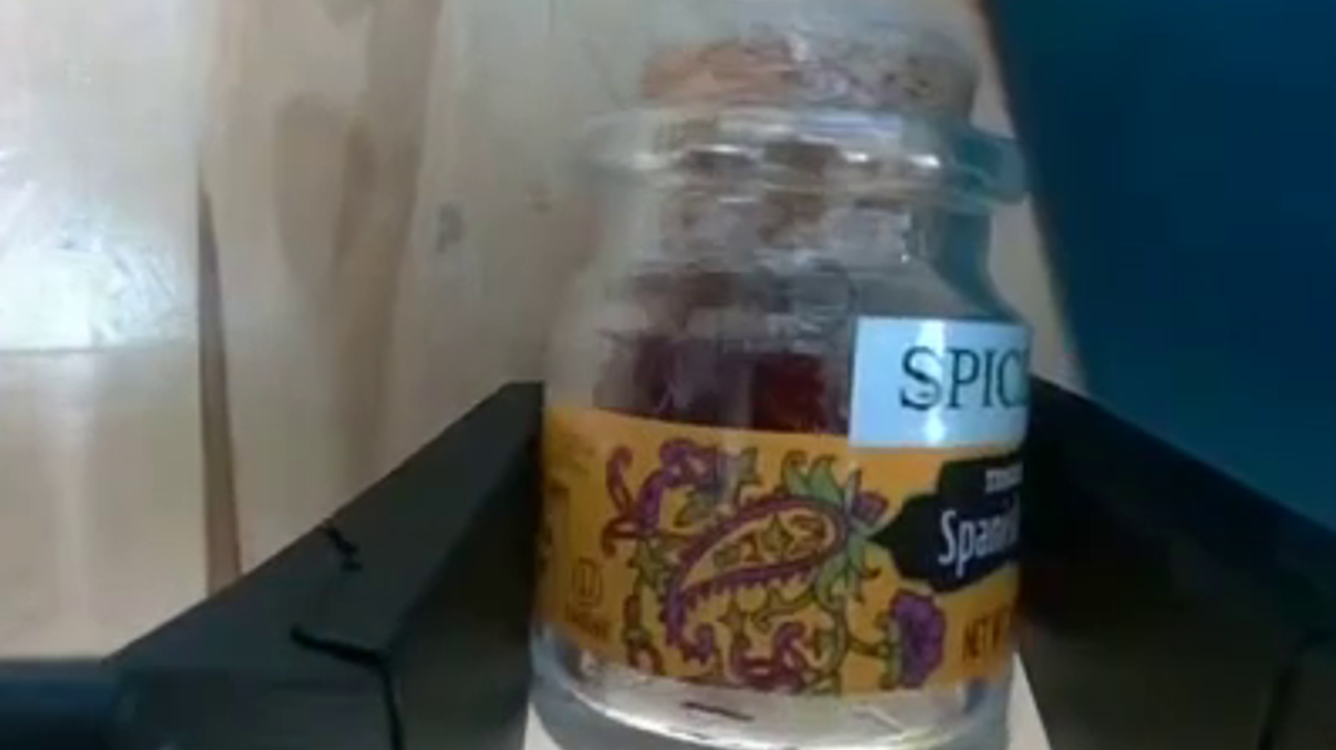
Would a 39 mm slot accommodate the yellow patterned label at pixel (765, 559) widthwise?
Yep
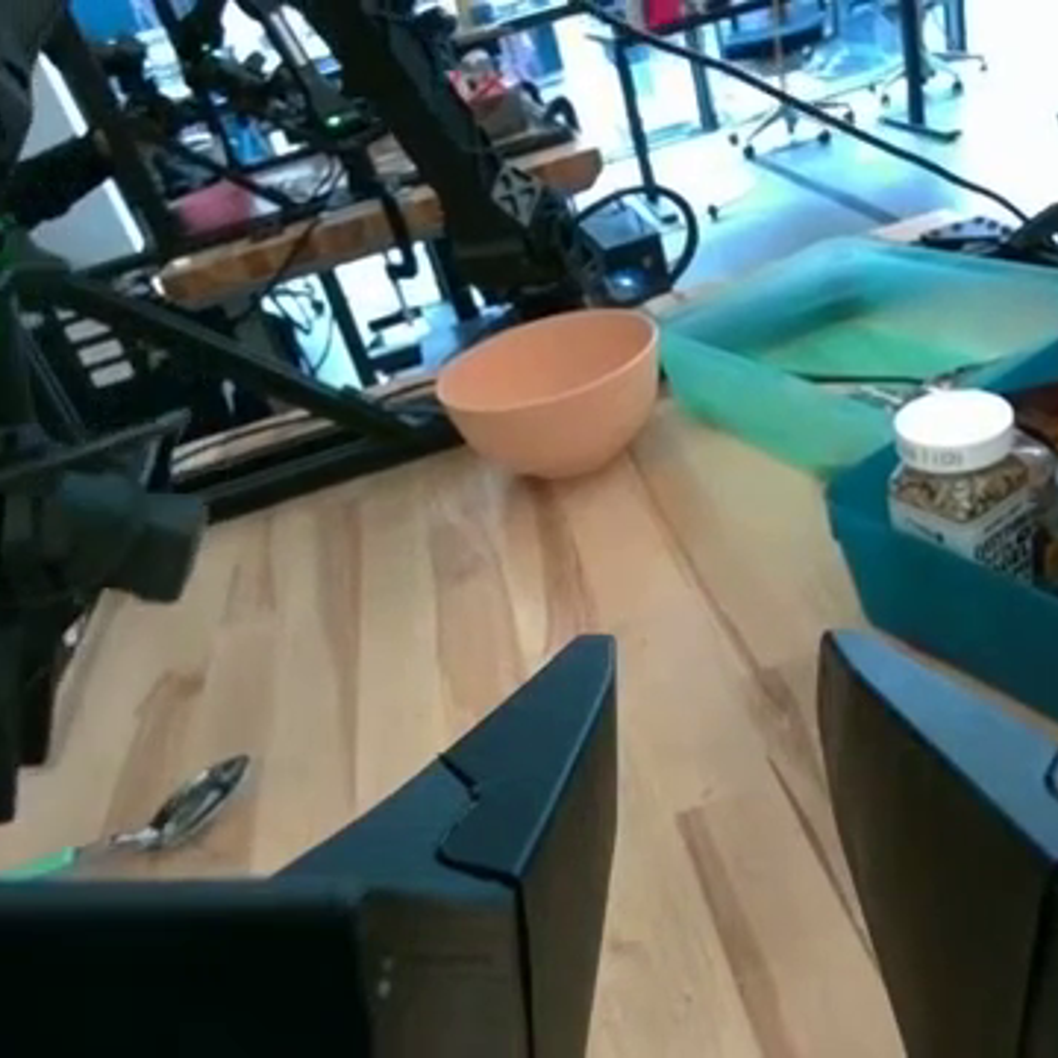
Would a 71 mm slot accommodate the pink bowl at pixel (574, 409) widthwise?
Nope
